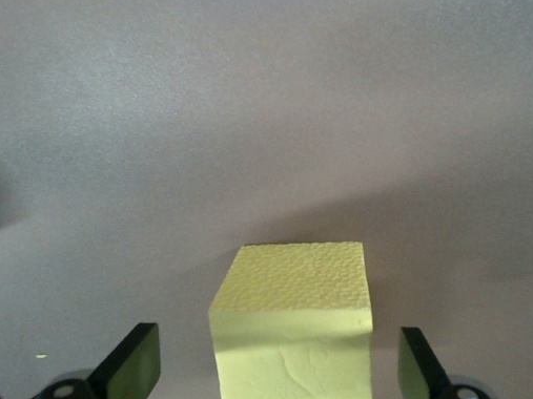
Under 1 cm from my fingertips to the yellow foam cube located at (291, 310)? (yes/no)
No
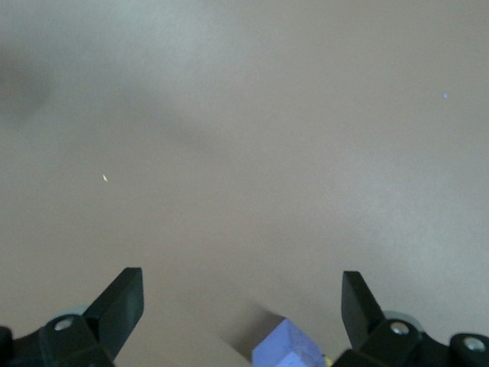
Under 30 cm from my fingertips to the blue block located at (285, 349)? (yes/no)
Yes
